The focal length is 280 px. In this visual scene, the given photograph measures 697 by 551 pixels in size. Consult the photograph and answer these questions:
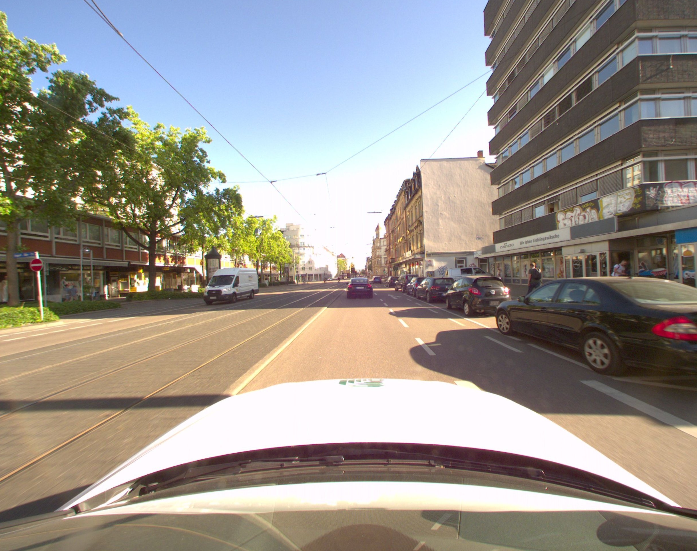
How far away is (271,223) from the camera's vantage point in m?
57.8

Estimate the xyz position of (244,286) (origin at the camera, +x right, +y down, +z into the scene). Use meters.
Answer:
(-8.25, 0.88, 22.47)

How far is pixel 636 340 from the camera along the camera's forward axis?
354 cm

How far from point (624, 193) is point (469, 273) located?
13.8 metres

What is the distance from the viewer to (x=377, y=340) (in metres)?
7.08

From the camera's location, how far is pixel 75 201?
1849 centimetres

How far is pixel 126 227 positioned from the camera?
30.2 m

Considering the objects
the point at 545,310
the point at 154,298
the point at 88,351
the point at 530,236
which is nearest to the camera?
the point at 545,310

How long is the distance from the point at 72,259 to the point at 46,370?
1030 inches

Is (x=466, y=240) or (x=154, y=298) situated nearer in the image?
(x=154, y=298)

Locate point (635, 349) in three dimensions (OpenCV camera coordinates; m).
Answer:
(3.83, 0.98, 3.56)

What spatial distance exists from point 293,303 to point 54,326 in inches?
426

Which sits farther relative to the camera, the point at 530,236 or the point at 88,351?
the point at 530,236

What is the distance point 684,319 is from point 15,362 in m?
12.0

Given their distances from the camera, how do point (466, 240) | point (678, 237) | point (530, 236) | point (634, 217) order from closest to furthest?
point (678, 237)
point (634, 217)
point (530, 236)
point (466, 240)

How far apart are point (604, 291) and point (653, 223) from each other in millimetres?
13855

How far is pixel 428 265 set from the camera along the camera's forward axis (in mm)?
34264

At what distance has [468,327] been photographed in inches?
334

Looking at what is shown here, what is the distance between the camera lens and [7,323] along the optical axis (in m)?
12.4

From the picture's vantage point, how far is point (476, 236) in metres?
34.0

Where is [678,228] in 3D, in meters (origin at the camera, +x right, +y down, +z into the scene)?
(13.19, -1.84, 10.56)

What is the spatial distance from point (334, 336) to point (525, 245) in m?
20.0

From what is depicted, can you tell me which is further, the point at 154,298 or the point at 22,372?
the point at 154,298
